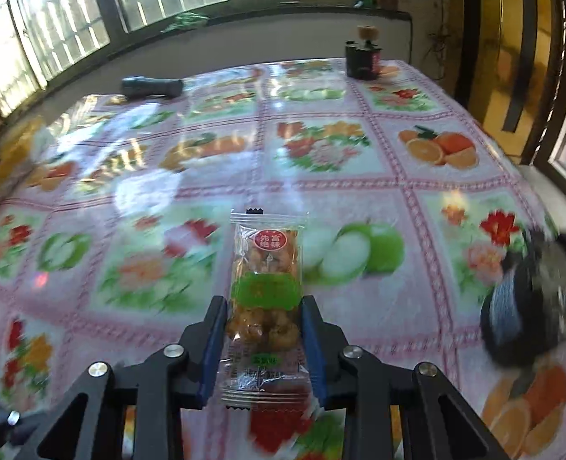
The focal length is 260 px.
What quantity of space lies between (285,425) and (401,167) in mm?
205

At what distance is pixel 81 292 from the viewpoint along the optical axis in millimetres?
147

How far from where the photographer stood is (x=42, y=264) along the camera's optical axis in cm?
16.6

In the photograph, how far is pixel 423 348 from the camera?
11.1cm

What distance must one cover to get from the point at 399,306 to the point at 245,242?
3.59 inches

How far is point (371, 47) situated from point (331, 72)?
87 mm

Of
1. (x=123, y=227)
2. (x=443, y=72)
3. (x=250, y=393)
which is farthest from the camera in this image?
(x=443, y=72)

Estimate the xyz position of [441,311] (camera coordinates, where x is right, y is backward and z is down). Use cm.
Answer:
(9.2, -12.2, 4.5)

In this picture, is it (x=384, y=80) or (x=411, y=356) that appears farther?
(x=384, y=80)

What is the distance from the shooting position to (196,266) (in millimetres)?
157

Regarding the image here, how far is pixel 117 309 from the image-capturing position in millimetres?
139

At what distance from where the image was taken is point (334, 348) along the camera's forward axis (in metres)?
0.08

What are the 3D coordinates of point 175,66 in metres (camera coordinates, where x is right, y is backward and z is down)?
(-0.466, -0.916, -0.748)

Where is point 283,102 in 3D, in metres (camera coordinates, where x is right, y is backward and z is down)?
(0.004, -0.298, -0.162)

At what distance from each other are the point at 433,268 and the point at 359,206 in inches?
2.65

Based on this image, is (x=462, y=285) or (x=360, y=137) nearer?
(x=462, y=285)

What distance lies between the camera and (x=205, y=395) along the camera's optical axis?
6.3cm

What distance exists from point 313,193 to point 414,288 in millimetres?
98

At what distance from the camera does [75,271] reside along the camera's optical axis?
0.523ft

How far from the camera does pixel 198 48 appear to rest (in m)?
0.86

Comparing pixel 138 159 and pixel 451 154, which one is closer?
pixel 451 154

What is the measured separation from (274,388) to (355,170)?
16.8 cm

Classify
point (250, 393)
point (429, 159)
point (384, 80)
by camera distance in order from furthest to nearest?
point (384, 80) > point (429, 159) > point (250, 393)
